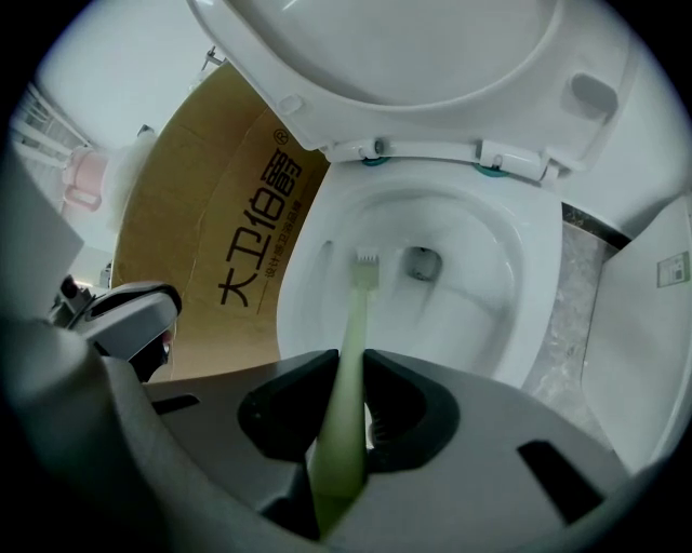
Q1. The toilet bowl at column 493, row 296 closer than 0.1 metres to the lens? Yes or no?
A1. No.

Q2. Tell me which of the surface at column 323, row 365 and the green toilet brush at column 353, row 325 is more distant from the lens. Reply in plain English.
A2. I'd go with the green toilet brush at column 353, row 325.

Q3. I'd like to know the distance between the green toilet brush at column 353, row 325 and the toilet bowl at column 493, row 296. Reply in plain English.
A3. I'd say 0.22 metres.

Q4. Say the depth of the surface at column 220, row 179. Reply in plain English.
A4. Its depth is about 0.21 metres.

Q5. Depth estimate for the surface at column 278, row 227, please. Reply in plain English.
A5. Maybe 0.34 metres.

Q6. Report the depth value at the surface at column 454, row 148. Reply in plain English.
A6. Approximately 0.15 metres.

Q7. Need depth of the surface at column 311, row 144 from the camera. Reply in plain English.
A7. Approximately 0.21 metres.

